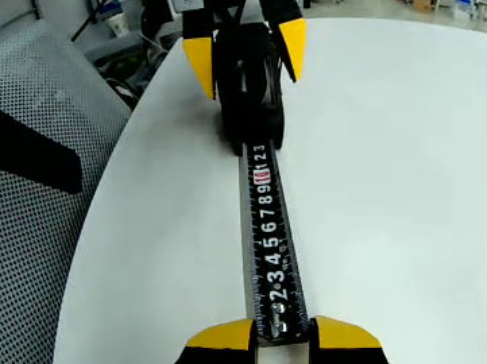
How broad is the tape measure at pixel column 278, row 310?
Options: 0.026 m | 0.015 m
0.026 m
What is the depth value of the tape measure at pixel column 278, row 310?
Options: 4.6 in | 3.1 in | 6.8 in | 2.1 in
4.6 in
